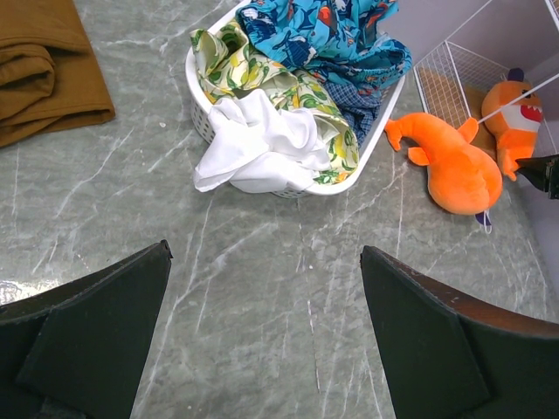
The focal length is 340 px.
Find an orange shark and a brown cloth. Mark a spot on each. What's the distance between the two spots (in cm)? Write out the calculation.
Orange shark: at (465, 176), depth ≈ 53.7 cm
Brown cloth: at (53, 89), depth ≈ 33.8 cm
Offset across the image ≈ 52.4 cm
Depth offset = 53.7 − 33.8 = 19.9 cm
Straight-line distance = √(offset across the image² + depth offset²) = √(52.4² + 19.9²) = 56.1 cm
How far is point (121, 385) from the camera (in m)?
0.10
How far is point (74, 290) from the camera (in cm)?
9.1
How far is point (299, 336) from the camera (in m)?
0.41
